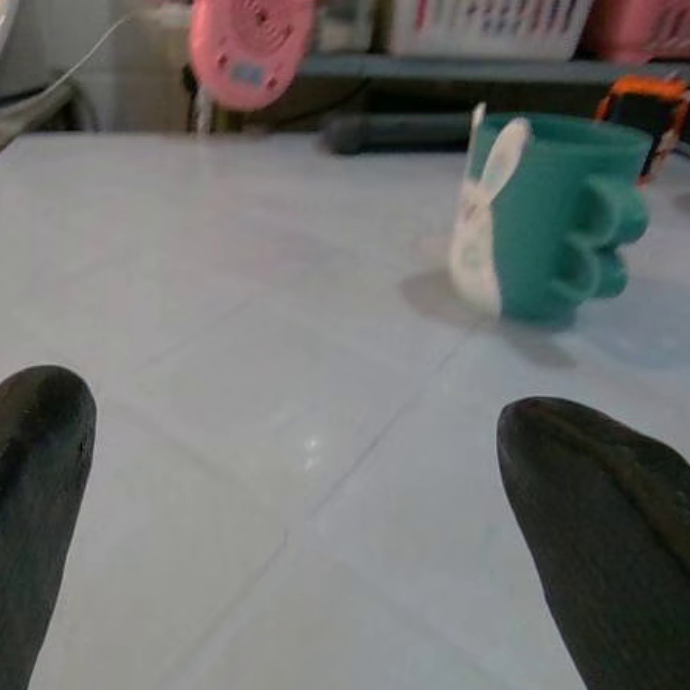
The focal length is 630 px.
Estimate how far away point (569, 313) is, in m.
0.341
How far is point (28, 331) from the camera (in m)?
0.315
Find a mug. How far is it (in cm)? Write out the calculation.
Pixel: (552, 216)
Endpoints: (460, 204), (640, 235)
Size in the image = √((640 - 460)² + (235 - 204)²) = 183 px
Physical size ≈ 8.3 cm
Distance = focal length · physical size / size in the image = 630 · 8.3 / 183 = 28.6 cm
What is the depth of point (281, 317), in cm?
33.2
